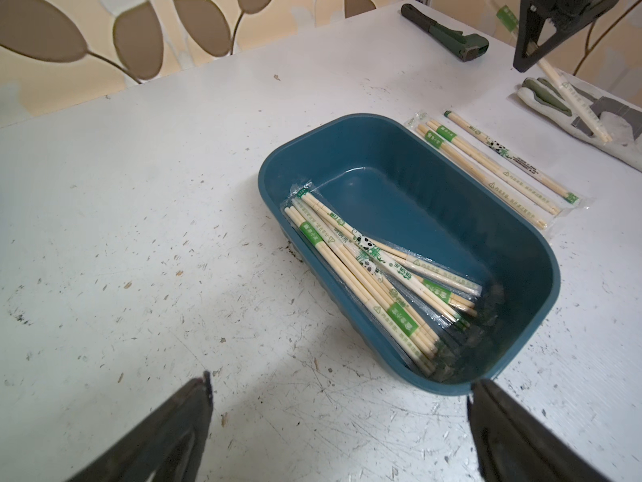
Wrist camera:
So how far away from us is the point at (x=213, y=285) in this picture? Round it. Around 26 centimeters
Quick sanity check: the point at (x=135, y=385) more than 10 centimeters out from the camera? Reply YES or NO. YES
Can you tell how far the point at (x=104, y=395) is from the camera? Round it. Around 22 centimeters
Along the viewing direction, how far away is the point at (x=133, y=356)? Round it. Around 23 centimeters
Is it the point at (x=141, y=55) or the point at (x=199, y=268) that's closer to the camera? The point at (x=199, y=268)
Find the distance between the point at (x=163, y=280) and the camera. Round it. Around 27 centimeters
